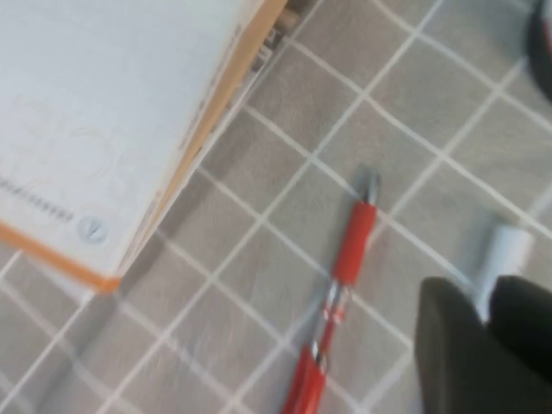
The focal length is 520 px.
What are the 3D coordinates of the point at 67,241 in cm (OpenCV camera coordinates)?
(-8.6, 1.3, 22.5)

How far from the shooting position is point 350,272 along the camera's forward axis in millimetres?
241

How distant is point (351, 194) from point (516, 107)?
0.271ft

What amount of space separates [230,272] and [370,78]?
0.115m

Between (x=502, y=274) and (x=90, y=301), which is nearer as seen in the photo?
(x=502, y=274)

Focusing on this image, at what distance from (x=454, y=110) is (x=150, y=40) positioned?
139mm

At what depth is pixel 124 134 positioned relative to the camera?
22.2 cm

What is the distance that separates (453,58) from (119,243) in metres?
0.172

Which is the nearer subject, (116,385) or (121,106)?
(121,106)

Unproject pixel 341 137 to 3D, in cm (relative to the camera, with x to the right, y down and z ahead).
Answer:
(3.5, -3.6, 24.9)

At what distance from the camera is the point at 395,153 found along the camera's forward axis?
244 mm

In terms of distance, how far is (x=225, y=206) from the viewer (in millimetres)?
256

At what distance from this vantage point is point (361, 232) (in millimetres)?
242

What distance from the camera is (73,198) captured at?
0.740 ft

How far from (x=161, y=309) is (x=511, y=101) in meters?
0.191

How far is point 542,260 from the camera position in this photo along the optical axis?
0.764ft

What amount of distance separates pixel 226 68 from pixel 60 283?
139 millimetres

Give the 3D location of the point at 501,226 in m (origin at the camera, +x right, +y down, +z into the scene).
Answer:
(0.103, 0.006, 0.234)

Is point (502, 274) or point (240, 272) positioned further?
point (240, 272)

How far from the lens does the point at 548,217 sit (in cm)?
23.3

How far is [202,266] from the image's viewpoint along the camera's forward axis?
25.6cm
